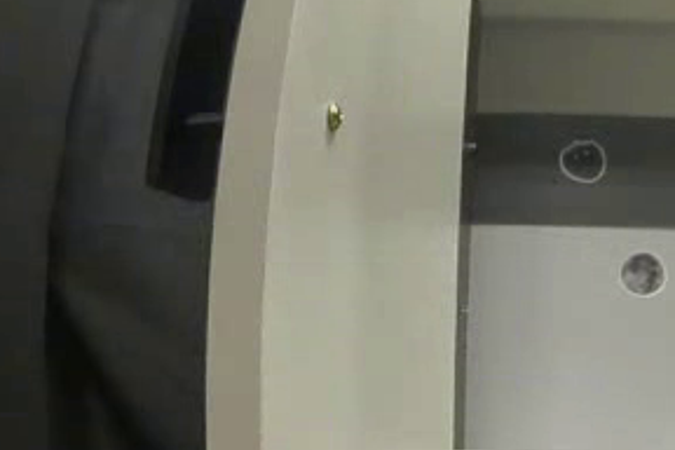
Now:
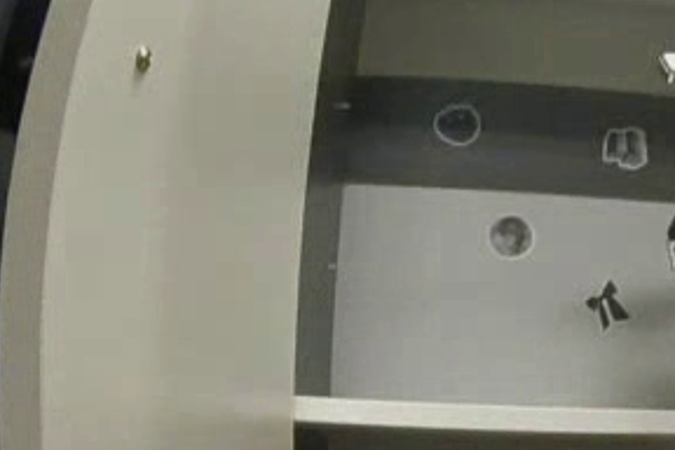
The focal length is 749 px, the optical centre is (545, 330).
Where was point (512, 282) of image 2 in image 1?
[646, 322]
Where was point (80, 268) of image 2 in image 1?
[290, 347]
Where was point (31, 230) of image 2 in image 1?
[241, 312]
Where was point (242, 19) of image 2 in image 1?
[402, 66]
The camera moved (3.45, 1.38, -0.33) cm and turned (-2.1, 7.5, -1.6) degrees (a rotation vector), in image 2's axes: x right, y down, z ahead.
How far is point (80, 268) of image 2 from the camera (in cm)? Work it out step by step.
Same point in image 1: (290, 347)
Lens distortion: too large to triangulate
Estimated depth ≈ 15.6 cm
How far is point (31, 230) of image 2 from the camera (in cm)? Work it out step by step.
Same point in image 1: (241, 312)
Lens distortion: too large to triangulate
Estimated depth ≈ 13.7 cm
